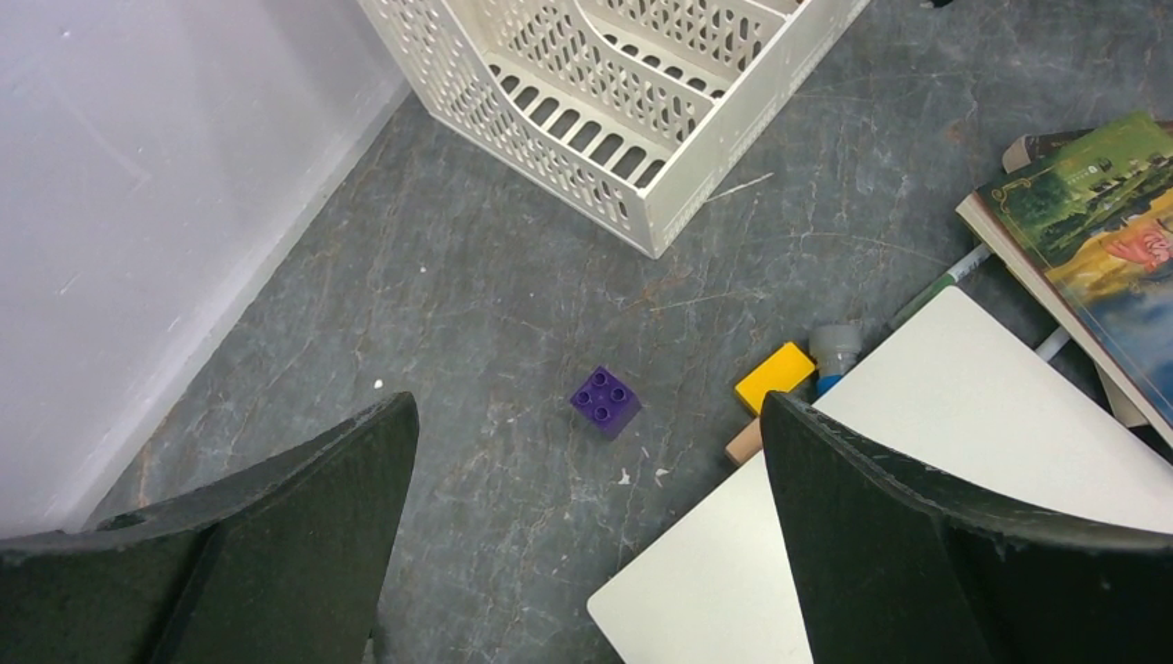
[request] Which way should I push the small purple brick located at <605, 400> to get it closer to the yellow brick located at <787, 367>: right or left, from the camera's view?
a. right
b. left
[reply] a. right
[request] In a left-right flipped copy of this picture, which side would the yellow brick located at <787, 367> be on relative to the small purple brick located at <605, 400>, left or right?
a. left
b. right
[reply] a. left
